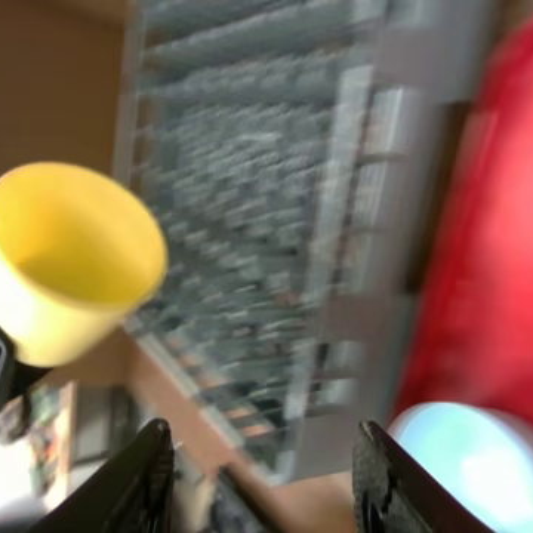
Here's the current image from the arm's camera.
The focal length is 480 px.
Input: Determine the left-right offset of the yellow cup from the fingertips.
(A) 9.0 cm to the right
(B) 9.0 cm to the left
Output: B
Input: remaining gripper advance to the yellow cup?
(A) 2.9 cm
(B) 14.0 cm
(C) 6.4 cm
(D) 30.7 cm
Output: B
